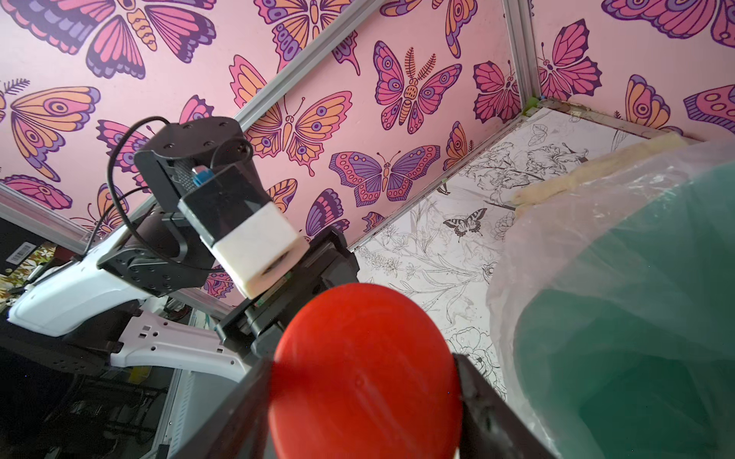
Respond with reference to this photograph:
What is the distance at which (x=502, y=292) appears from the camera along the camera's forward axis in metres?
0.183

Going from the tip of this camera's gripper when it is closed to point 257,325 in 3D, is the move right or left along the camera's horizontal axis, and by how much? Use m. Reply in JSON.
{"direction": "left", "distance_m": 0.064}

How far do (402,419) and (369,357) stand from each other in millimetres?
18

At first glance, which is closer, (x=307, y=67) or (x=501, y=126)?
(x=307, y=67)

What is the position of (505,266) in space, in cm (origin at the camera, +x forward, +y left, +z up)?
(18.4, -10.3, -2.7)

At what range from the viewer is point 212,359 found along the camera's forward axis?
39.8 centimetres

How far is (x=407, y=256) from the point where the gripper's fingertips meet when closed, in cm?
50.4

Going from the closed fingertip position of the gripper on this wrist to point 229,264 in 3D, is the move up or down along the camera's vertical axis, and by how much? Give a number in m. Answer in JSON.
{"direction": "up", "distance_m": 0.036}

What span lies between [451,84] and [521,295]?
57.1 cm

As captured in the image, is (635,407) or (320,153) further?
(320,153)

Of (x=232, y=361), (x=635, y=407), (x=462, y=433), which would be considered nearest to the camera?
(x=462, y=433)

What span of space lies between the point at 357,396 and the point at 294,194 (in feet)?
2.002

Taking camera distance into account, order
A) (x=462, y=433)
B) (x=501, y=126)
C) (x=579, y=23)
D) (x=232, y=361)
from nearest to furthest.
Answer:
(x=462, y=433), (x=232, y=361), (x=579, y=23), (x=501, y=126)

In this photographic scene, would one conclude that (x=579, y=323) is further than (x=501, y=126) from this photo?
No

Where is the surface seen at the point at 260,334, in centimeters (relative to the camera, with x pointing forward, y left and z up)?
(15.7, 6.1, -6.2)

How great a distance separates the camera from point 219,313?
778mm

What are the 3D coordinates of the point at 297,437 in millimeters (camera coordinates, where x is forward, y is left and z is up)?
(76, 19, -59)

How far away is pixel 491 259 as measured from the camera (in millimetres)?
474

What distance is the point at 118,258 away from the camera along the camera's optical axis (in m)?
0.214

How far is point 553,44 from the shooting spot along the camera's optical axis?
0.539 metres

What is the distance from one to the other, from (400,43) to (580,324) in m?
0.552

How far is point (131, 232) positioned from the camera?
0.222m

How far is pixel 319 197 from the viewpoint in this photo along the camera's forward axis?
67.7 centimetres

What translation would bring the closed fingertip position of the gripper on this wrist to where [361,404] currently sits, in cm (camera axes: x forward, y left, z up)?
(-1.7, 0.0, 0.0)

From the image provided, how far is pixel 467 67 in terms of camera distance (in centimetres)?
59.7

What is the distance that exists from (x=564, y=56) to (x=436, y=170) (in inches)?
13.34

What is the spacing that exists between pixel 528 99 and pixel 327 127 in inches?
20.37
